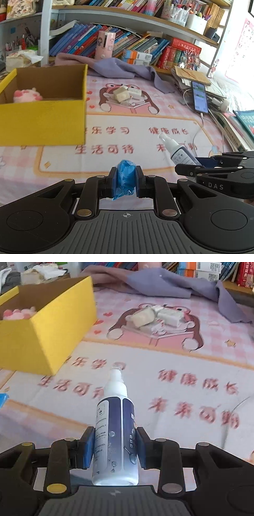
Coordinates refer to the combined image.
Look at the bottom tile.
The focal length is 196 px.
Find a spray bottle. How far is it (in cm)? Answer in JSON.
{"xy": [114, 430], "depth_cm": 12.5}
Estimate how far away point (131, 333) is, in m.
0.42
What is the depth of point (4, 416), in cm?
29.0
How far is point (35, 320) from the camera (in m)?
0.27
